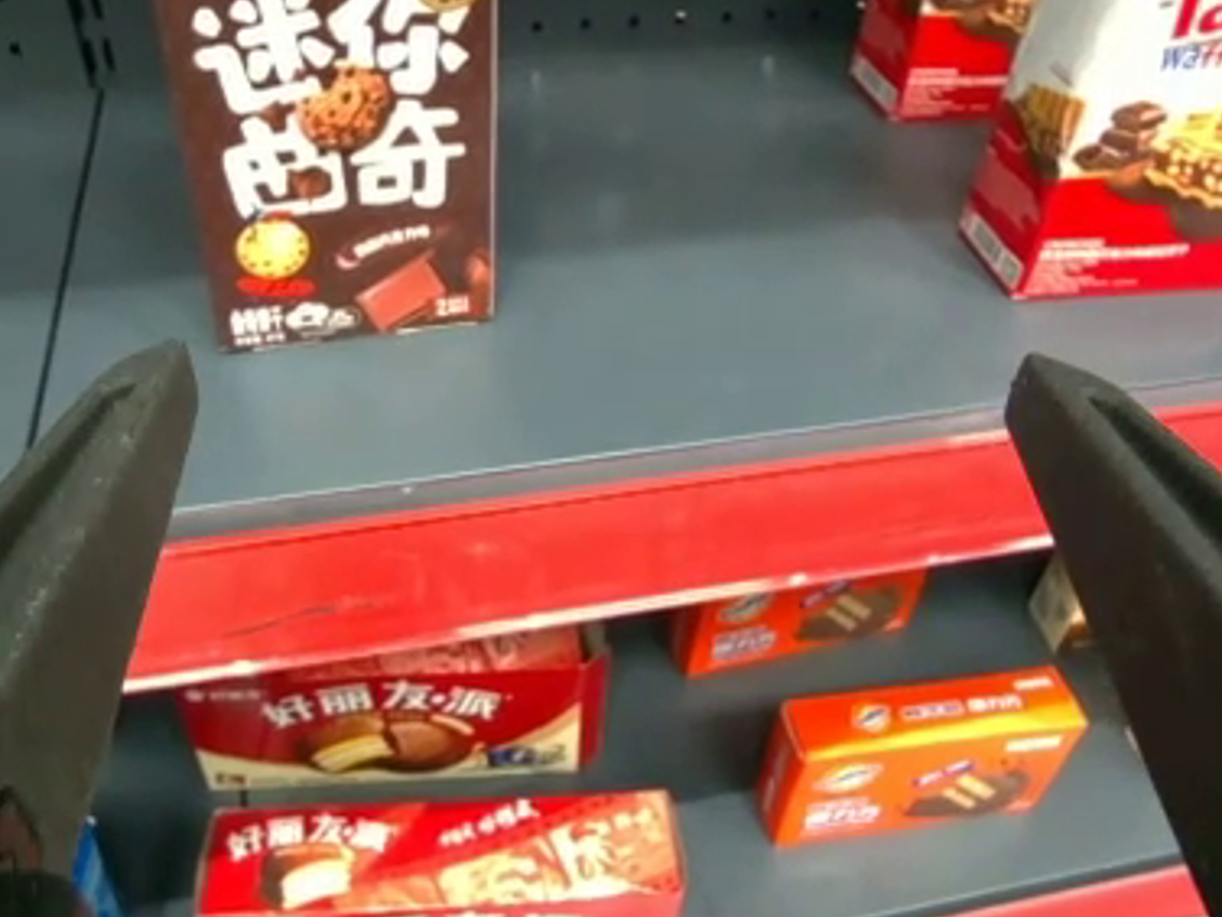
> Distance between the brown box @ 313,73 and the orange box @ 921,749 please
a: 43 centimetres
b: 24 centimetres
a
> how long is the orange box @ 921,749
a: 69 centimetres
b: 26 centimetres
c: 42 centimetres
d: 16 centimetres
d
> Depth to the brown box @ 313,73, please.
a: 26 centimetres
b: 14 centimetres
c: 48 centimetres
a
